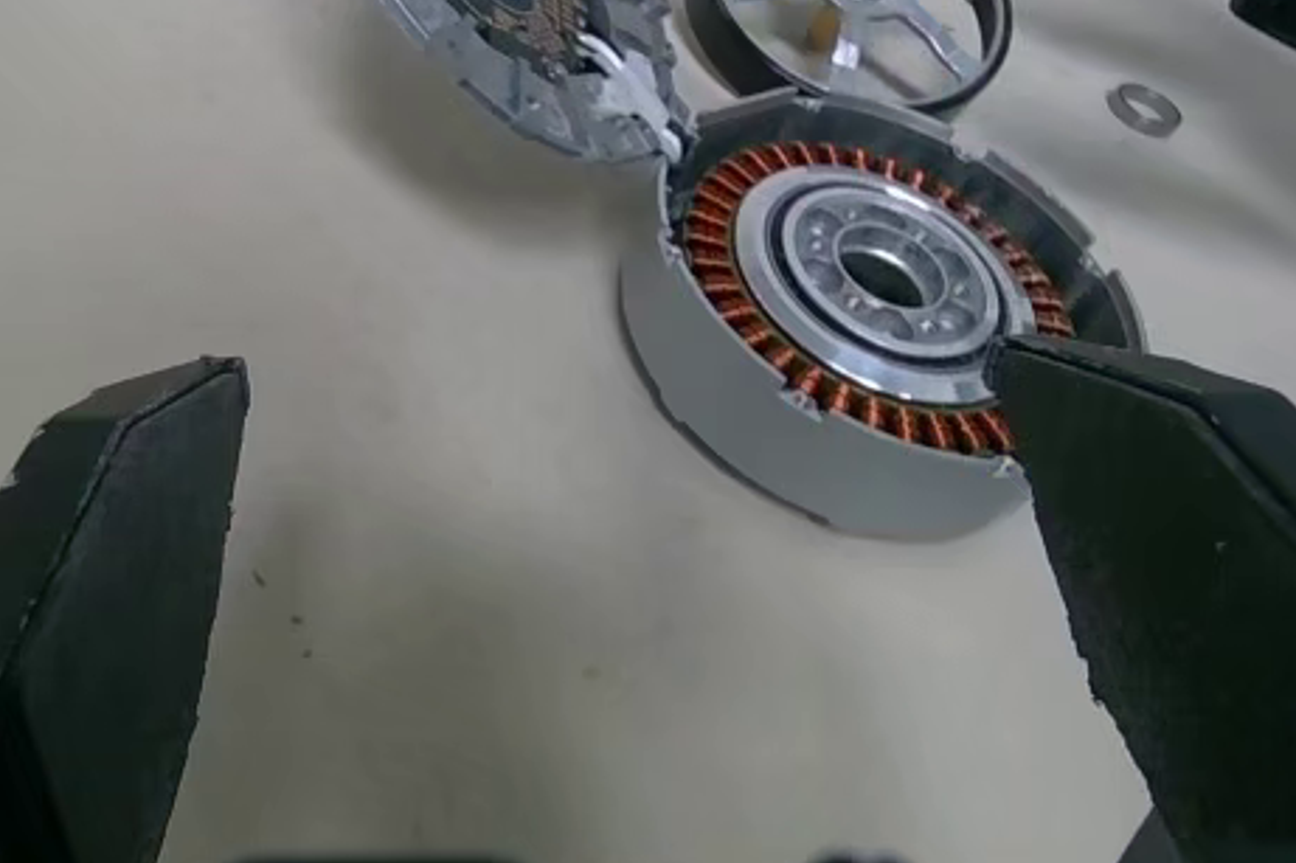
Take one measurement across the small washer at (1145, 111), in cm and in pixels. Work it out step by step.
True size: about 1.8 cm
Edges: (1109, 93), (1177, 127)
Apparent size = sqrt((1177 - 1109)^2 + (127 - 93)^2) = 76 px
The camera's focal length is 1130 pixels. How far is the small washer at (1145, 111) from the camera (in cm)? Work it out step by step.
Distance = focal length * true size / apparent size = 1130 * 1.8 / 76 = 26.8 cm
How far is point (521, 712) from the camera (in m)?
0.14
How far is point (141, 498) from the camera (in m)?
0.08
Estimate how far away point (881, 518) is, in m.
0.16
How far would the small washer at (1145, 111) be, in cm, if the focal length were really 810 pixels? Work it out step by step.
Distance = focal length * true size / apparent size = 810 * 1.8 / 76 = 19.2 cm
